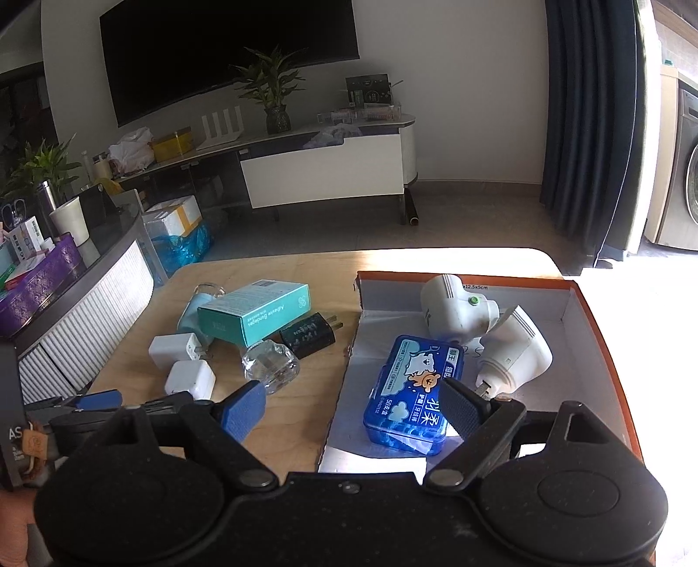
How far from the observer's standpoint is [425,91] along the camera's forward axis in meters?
1.205

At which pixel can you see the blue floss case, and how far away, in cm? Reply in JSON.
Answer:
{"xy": [410, 391], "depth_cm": 22.3}

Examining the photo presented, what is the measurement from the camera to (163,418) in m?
0.079

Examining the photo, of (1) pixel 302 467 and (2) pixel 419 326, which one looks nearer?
(1) pixel 302 467

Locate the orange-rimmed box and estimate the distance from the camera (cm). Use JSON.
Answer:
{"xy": [567, 331], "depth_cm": 27.7}

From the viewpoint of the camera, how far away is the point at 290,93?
1256 mm

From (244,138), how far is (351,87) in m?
0.527

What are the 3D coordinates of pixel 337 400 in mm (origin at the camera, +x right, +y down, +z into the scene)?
(-11, 79, 266)

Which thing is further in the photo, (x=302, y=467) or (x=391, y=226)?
(x=391, y=226)

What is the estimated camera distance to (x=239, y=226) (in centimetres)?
152.3

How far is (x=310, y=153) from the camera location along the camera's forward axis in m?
1.045

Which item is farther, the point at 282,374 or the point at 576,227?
the point at 576,227

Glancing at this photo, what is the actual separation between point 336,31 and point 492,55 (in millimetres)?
694

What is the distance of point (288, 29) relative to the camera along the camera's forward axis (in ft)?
3.290

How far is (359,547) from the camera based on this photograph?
0.040 meters

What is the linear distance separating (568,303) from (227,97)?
161.8 cm

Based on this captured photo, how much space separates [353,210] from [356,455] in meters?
1.379

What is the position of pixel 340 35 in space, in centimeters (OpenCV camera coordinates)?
(-4.2, -116.4, 104.4)

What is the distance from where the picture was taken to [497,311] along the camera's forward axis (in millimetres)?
274
